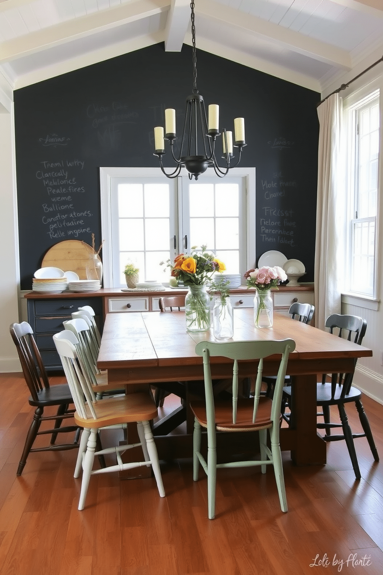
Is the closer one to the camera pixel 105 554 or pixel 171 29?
pixel 105 554

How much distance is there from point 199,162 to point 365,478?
202 cm

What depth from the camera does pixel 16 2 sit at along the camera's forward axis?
3.81 m

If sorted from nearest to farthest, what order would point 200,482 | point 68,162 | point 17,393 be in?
point 200,482 < point 17,393 < point 68,162

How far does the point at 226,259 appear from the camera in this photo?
5.84 meters

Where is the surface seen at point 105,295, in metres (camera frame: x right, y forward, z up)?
(-0.85, 5.19, -0.08)

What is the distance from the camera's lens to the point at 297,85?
18.6ft

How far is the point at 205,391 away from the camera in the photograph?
96.8 inches

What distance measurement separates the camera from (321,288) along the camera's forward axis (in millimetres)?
5176

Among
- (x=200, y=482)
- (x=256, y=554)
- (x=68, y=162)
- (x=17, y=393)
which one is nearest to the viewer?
(x=256, y=554)

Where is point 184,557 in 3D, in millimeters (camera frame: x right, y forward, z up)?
(-29, 2133, -1098)

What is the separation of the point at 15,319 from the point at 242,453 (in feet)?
10.8

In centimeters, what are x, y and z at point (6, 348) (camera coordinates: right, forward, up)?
(-193, 546, -63)

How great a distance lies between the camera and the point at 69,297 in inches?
204

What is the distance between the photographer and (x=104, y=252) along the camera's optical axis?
18.6ft

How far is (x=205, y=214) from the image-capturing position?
5762 mm

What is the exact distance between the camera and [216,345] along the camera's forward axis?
2330 mm

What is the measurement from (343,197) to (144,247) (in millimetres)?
2139

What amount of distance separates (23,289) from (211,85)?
298 centimetres

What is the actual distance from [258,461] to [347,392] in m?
0.69

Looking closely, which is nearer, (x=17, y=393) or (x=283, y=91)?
(x=17, y=393)

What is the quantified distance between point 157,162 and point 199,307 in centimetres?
291

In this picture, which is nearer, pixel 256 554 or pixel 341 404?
pixel 256 554
